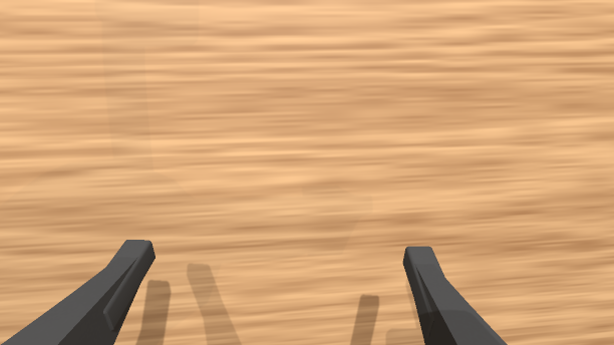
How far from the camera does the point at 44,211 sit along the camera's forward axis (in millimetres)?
142

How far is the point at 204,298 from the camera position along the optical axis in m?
0.158

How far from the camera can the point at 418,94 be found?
0.146 m

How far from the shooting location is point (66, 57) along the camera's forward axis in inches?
5.13

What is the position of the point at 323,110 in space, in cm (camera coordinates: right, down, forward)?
(0.7, -2.6, 14.3)

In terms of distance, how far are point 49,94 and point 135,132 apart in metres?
0.034

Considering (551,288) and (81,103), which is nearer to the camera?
(81,103)

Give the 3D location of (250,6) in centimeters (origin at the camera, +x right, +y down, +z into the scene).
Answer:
(-2.2, -6.5, 13.2)

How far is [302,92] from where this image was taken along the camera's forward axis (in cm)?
14.1

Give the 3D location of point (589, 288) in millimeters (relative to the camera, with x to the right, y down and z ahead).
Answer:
(148, 61, 176)

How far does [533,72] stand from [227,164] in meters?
0.140

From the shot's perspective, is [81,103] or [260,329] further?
[260,329]

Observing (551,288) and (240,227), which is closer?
(240,227)

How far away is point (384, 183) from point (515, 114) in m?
0.066

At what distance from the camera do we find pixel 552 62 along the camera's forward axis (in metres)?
0.148

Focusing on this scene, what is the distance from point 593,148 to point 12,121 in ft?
0.828

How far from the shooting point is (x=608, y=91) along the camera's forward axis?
0.153 m

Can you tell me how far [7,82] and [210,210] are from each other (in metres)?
0.090

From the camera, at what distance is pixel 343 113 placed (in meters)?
0.144

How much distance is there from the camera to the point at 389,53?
0.461ft

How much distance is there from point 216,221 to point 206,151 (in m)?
0.031
